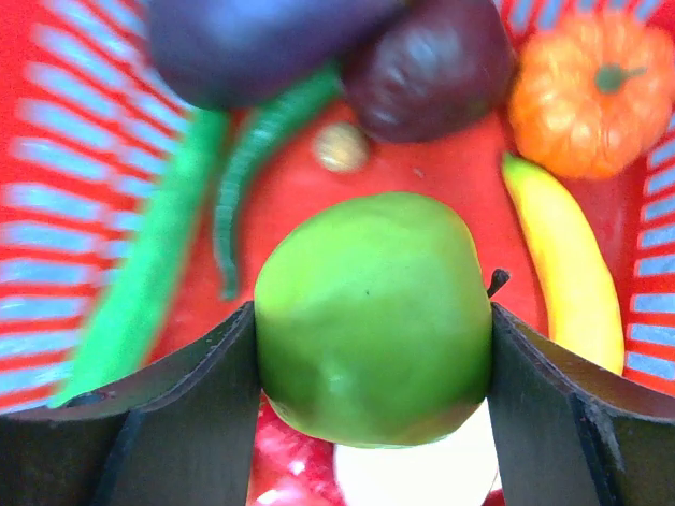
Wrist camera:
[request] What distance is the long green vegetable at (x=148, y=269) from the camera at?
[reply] around 21.4 cm
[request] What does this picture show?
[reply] A gripper holds a shiny green apple-like fruit above a red slatted basket containing toy-like fruits and vegetables, including a banana and a pumpkin.
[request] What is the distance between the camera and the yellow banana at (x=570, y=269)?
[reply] around 22.2 cm
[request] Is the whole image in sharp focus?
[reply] No, parts are blurry, especially at the left.
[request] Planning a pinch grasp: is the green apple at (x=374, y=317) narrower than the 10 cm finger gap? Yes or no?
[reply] yes
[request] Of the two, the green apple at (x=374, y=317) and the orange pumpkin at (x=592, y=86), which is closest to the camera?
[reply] the green apple
